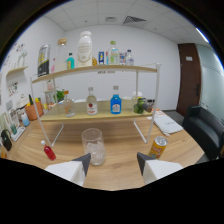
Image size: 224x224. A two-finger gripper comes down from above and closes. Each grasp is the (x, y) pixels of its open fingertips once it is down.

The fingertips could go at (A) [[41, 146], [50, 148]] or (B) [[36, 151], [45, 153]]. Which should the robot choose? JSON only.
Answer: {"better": "A", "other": "misses"}

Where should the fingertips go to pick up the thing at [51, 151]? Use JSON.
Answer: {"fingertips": [[42, 150], [49, 145]]}

